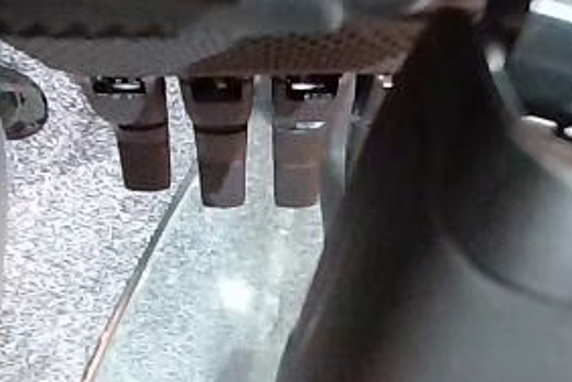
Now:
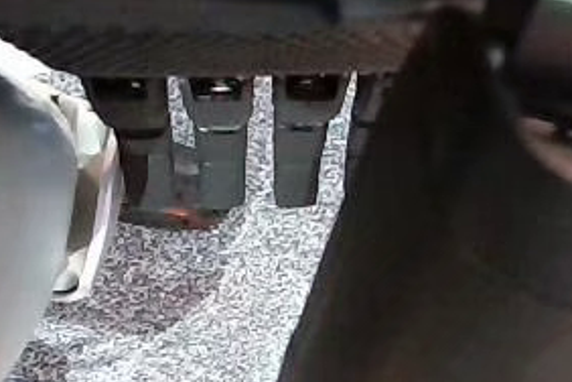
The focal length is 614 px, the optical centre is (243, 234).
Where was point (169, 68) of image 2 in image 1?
on the gripper
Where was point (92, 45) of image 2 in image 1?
on the gripper
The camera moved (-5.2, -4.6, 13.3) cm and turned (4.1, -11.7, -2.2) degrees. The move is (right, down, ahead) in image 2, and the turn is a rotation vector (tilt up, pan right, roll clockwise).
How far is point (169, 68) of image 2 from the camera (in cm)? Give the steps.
Same point in image 1: it moves with the camera, so can't triangulate
Depth ≈ 7.7 cm
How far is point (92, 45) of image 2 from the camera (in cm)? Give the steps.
Same point in image 1: it moves with the camera, so can't triangulate
Depth ≈ 7.3 cm
